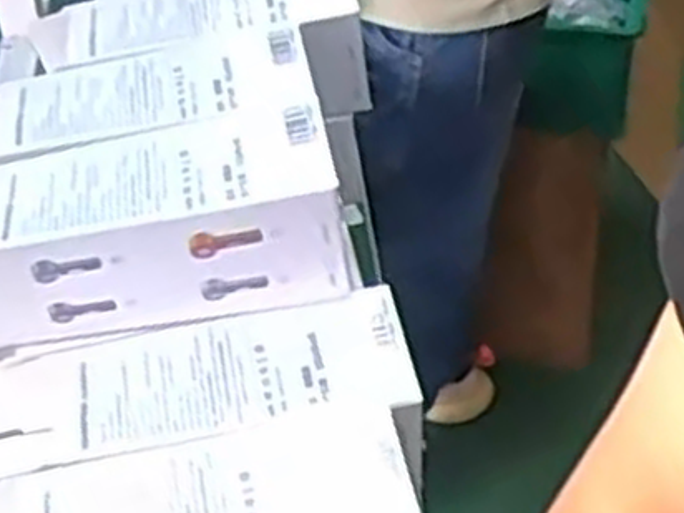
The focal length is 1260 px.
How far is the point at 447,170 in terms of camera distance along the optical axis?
1398 mm

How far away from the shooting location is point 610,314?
1.873 meters

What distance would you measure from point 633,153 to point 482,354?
0.768 metres

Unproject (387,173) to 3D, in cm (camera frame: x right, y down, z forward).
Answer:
(4.8, -8.8, 132.6)

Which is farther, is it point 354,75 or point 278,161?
point 354,75

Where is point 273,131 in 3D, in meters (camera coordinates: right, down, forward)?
(-0.032, -0.058, 0.582)

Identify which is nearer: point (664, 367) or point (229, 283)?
point (664, 367)

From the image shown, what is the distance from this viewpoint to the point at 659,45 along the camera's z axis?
7.470ft

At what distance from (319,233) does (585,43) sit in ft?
3.281

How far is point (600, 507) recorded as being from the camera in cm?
40.2

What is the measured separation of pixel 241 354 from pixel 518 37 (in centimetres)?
82.8

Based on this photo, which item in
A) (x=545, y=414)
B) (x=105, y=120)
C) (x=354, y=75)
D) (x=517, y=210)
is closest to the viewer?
(x=105, y=120)

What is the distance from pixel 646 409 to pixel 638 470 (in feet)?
0.061

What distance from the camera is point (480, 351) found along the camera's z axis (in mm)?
1748

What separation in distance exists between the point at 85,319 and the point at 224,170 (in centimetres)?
9.6

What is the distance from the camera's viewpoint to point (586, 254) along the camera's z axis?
177.6 cm

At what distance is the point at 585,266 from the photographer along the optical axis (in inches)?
70.24

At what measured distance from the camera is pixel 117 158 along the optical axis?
0.579 metres

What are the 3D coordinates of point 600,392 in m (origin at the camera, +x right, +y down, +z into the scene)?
(0.383, 0.201, 1.891)

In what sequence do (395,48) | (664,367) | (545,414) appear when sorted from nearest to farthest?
(664,367), (395,48), (545,414)

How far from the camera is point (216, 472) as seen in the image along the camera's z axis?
514 millimetres

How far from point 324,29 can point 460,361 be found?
1095mm

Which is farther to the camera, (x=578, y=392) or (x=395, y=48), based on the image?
(x=578, y=392)
